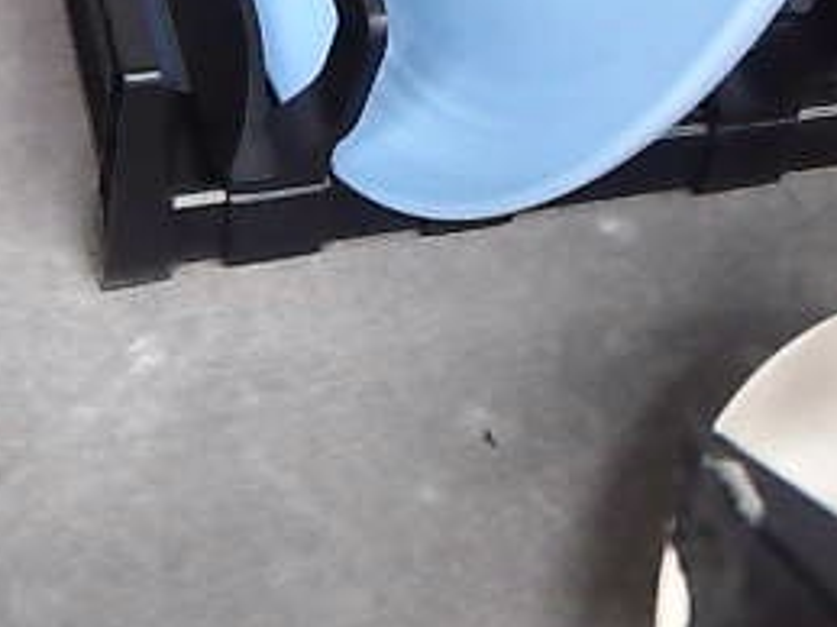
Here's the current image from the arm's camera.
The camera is 0.304 m above the table.
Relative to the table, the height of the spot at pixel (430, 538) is 0.000 m.
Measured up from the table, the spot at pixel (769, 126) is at 0.023 m.
